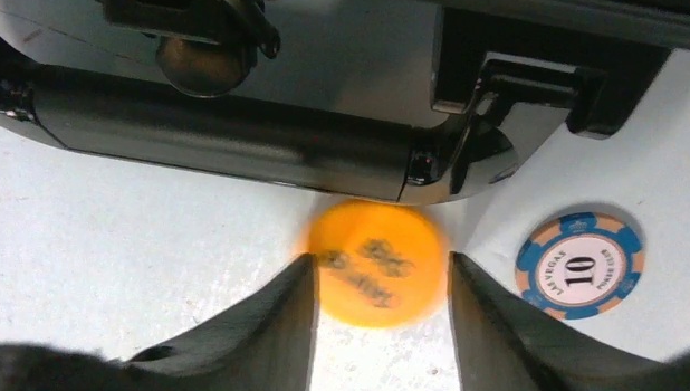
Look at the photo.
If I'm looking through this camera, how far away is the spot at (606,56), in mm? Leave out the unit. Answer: 72
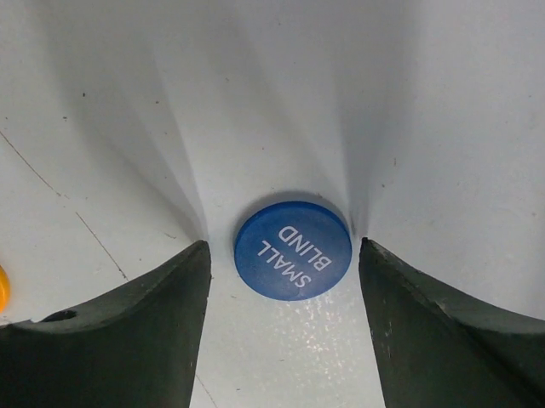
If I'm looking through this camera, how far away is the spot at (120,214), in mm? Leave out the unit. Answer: 144
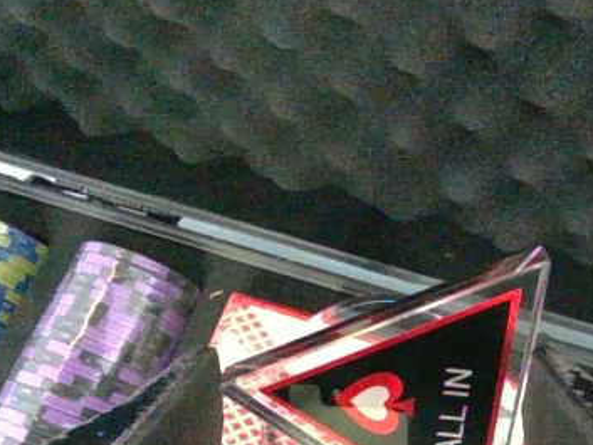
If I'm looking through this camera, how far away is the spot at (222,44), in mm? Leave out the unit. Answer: 194
